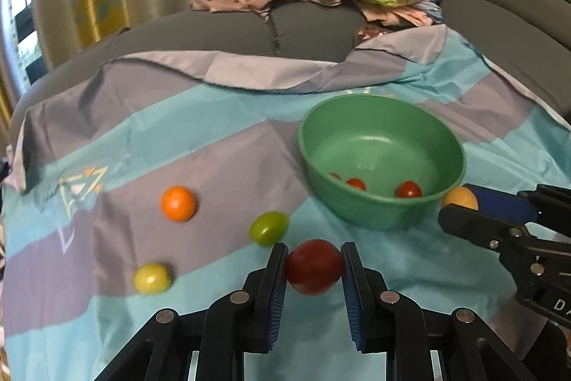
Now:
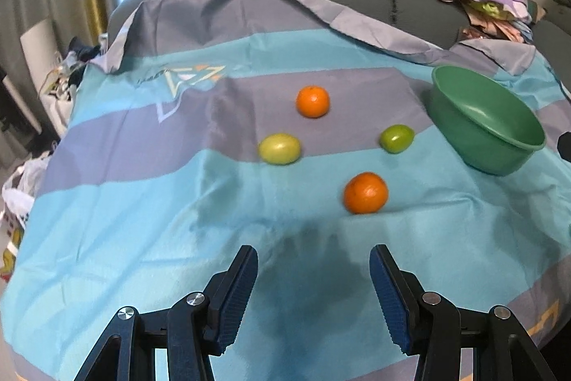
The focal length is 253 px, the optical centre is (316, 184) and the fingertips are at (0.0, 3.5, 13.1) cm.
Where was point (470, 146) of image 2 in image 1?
[357, 212]
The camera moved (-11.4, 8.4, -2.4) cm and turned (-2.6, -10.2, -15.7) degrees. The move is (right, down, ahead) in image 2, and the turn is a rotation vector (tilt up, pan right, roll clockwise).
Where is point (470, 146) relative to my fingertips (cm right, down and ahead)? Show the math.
Match in image 1: (357, 212)
Lens distortion: too large to triangulate
Depth ≈ 27.2 cm
Right of the camera ≈ 19.4 cm
Down from the camera ≈ -4.9 cm
From the fingertips = (right, down, depth) − fingertips = (19.4, -4.9, 27.2) − (0.0, 3.5, 13.1) = (19.4, -8.4, 14.1) cm
If I closed now, would that point be between the fingertips? no
